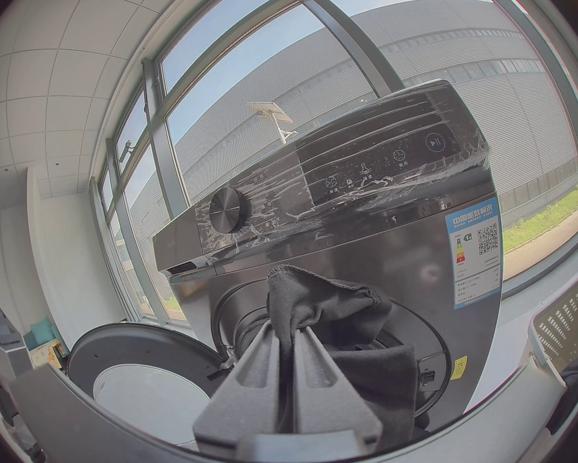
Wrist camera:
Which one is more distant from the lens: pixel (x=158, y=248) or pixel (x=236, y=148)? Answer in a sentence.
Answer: I'd go with pixel (x=236, y=148).
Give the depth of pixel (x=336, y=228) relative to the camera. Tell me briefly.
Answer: Roughly 6.7 inches.
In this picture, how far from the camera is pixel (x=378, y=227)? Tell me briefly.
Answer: Roughly 6.2 inches from the viewpoint.
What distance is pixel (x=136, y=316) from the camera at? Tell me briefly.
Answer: Looks like 93.0 inches.
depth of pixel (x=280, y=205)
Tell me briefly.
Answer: About 7.4 inches.
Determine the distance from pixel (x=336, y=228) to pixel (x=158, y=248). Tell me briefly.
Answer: Just about 15.3 inches.
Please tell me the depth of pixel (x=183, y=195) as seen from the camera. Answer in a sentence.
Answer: Its depth is about 47.8 inches.
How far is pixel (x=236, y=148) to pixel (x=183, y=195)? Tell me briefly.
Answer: Estimated: 24.4 inches.
